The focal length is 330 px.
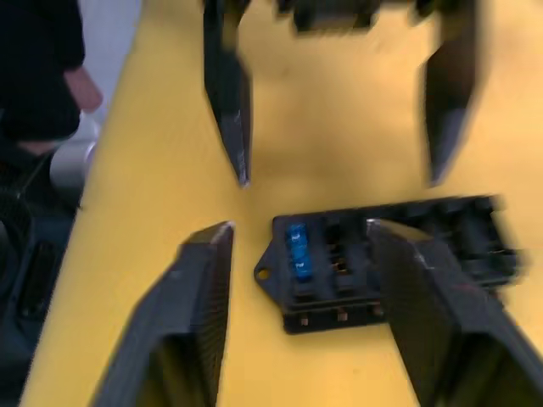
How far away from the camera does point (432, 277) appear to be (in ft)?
0.215

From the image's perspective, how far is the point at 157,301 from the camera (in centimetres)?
6.2

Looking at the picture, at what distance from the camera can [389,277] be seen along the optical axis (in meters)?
0.087

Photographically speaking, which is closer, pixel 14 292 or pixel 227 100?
pixel 227 100

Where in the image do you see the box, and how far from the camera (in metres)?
(358,264), 0.131 metres

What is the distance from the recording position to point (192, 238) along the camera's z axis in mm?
79

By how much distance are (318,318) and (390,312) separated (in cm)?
5.2

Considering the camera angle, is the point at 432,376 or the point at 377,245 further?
the point at 377,245

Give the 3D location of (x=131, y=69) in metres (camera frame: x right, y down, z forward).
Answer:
(-0.092, -0.088, 0.218)

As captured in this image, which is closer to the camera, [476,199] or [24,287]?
[476,199]

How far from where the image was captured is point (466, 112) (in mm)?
124

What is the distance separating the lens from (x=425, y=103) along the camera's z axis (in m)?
0.138

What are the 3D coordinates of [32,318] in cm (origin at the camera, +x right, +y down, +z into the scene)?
(-18.1, 8.7, 25.2)

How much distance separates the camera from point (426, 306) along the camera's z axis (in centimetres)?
6.6

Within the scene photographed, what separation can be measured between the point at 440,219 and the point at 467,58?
63 millimetres

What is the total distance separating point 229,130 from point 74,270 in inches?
4.06

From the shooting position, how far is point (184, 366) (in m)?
0.061

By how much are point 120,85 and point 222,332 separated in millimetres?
192
